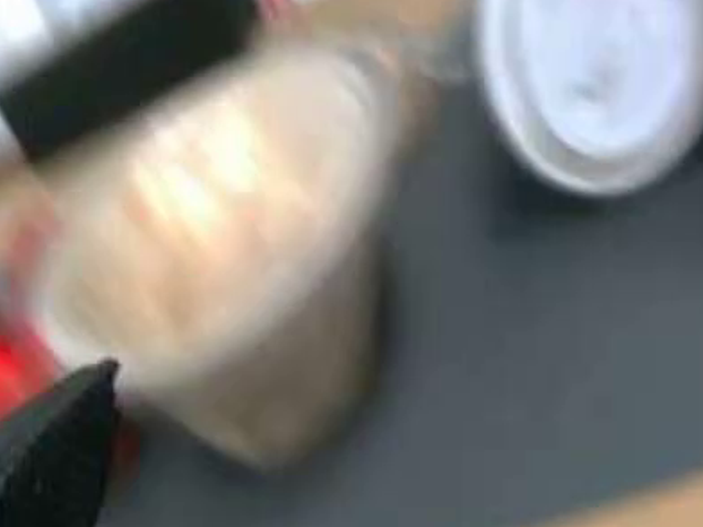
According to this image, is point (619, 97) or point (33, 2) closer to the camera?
point (619, 97)

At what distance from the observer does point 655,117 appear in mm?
314

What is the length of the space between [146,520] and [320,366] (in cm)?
9.4

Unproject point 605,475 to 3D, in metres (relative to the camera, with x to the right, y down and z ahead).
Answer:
(0.071, 0.044, 0.234)

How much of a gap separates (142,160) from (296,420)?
0.473 ft

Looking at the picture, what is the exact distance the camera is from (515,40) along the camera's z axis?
0.315m

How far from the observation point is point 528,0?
313 millimetres

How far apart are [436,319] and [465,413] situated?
0.171ft

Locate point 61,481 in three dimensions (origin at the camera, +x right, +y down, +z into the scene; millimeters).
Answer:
(-35, 20, 105)

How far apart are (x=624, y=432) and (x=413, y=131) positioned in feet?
0.813

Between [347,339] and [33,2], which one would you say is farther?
[33,2]

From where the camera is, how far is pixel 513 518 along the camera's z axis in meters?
0.241

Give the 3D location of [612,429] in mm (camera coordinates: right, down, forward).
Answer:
(76, 36, 246)

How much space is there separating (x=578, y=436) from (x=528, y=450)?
0.61 inches

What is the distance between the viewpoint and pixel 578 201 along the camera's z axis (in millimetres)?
343

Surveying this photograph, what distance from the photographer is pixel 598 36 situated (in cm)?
31.3

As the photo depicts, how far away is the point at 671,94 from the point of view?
31.2cm

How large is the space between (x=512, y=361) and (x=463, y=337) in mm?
28

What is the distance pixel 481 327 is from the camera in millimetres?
315

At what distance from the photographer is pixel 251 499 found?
0.313 m
